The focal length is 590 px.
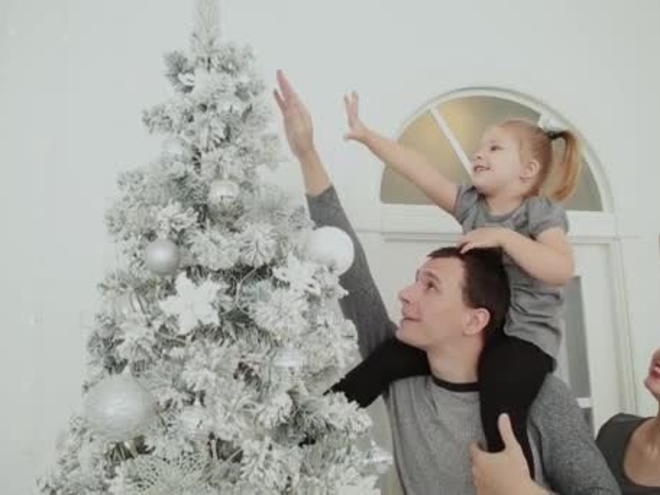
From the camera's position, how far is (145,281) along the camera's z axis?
3.00ft

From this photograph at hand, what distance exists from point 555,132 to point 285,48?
82 centimetres

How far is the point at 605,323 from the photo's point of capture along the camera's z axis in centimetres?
212

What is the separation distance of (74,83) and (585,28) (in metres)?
1.80

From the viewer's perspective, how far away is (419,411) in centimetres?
129

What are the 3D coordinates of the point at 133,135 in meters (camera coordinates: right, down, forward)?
(-0.54, -0.31, 1.64)

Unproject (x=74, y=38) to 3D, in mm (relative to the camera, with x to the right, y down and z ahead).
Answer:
(-700, -573, 1632)

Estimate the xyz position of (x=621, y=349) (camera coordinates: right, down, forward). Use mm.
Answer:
(1031, 361, 2090)

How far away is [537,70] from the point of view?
212 cm

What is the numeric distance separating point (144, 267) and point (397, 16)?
140cm

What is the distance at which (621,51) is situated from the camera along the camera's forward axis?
226cm

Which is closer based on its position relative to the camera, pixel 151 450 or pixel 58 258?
pixel 151 450

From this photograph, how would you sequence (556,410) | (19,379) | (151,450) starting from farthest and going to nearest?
1. (19,379)
2. (556,410)
3. (151,450)

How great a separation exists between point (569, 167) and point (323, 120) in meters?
0.71

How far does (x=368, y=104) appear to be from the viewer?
6.08 ft

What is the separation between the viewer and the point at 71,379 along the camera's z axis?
1.52m

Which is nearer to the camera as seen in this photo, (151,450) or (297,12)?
(151,450)

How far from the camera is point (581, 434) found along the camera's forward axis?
1189mm

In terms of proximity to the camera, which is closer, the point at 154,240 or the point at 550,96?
the point at 154,240

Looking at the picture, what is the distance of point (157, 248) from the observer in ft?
2.81

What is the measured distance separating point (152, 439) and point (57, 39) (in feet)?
4.12

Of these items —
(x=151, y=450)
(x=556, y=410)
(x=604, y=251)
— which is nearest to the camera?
(x=151, y=450)

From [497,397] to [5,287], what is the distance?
3.94 ft
